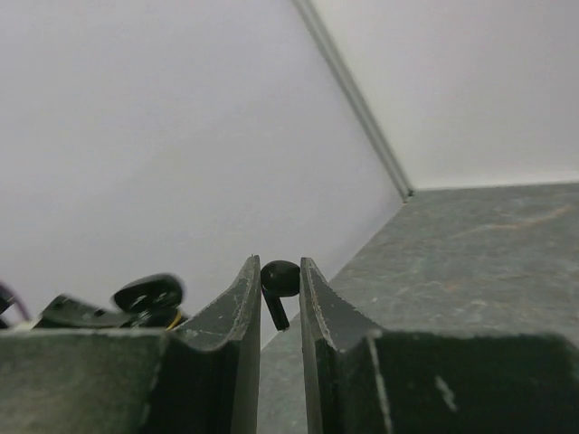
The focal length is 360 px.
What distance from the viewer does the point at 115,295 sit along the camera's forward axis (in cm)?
22.2

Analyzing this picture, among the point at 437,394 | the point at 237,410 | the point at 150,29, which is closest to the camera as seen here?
the point at 437,394

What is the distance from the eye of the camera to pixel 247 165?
2.412 ft

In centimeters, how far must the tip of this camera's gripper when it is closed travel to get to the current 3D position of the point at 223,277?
59.4

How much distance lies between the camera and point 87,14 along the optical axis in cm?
59.5

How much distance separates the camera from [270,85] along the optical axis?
2.464ft

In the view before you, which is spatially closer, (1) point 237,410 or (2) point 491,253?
(1) point 237,410

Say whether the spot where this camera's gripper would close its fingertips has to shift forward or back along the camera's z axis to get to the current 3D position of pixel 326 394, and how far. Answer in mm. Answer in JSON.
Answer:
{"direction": "back", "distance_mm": 94}

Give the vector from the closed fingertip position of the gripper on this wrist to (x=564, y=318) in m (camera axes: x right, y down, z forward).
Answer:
(0.311, 0.092, 0.242)

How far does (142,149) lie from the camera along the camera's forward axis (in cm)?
64.4

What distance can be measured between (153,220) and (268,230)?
23.4cm

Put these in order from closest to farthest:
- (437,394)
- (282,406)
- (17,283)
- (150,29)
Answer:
(437,394)
(282,406)
(17,283)
(150,29)

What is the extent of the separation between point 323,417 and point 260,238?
2.274 feet

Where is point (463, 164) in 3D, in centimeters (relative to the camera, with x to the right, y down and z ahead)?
(37.1, -11.3, 74.2)

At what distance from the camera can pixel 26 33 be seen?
559 mm

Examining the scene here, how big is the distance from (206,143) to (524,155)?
591mm

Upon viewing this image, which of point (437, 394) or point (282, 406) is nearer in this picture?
point (437, 394)

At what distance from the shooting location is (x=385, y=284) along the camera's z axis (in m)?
0.626

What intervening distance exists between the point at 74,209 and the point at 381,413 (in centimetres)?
67.7

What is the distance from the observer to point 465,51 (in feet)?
1.947

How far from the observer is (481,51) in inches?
22.69

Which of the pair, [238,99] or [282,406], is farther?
[238,99]

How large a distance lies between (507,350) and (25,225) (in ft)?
2.279

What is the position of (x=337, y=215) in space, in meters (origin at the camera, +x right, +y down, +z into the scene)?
(0.119, -0.005, 0.839)

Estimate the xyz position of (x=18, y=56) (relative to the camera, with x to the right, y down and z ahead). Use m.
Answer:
(-0.427, -0.256, 0.556)

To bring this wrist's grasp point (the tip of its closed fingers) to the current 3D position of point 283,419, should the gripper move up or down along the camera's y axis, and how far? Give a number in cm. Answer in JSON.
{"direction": "down", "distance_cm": 26.7}

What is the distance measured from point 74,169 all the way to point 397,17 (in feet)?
2.082
